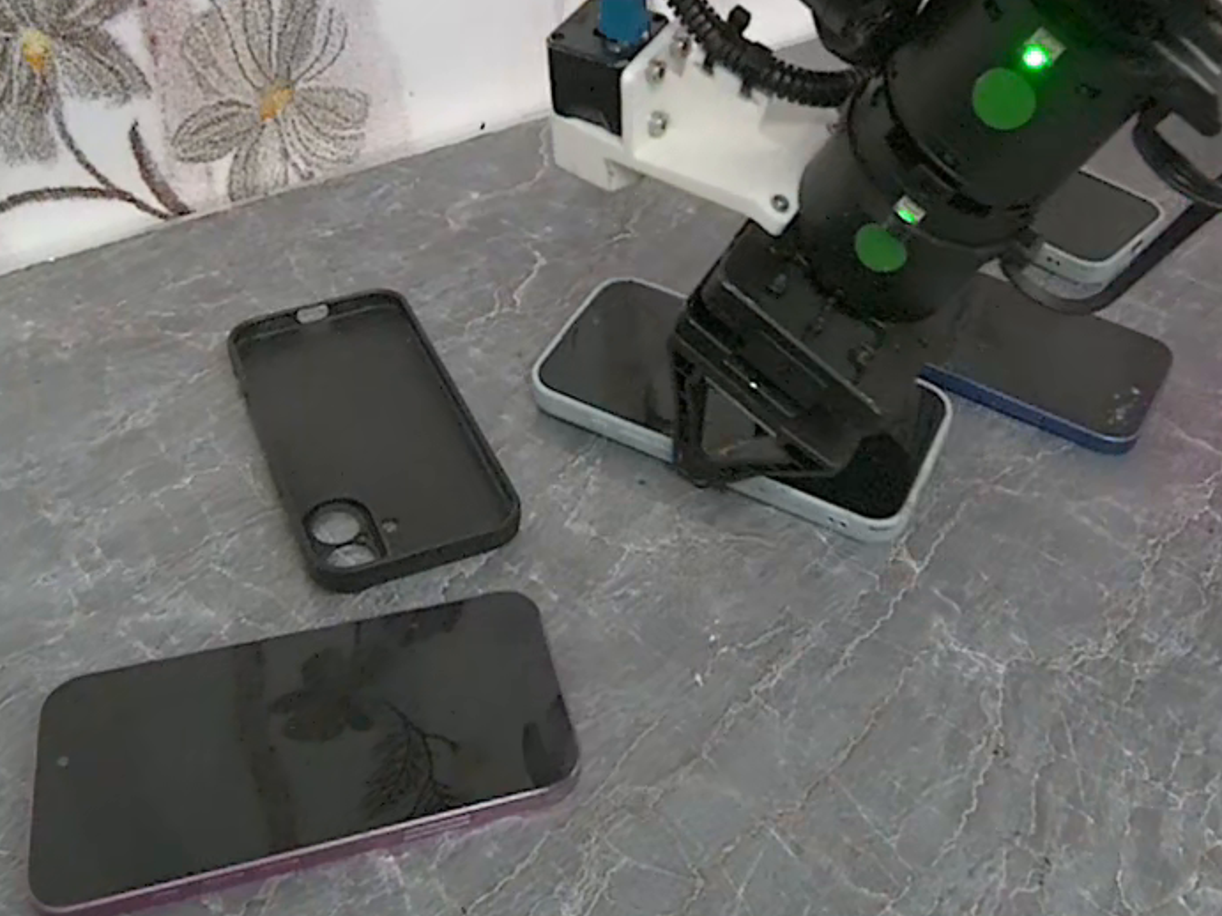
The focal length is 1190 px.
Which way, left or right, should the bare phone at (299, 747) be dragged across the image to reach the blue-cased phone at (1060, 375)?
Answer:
right
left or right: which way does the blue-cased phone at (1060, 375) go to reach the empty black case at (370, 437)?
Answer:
left
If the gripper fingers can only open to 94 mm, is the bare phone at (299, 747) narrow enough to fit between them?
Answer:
yes
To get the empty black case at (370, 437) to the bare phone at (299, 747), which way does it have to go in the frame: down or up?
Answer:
down
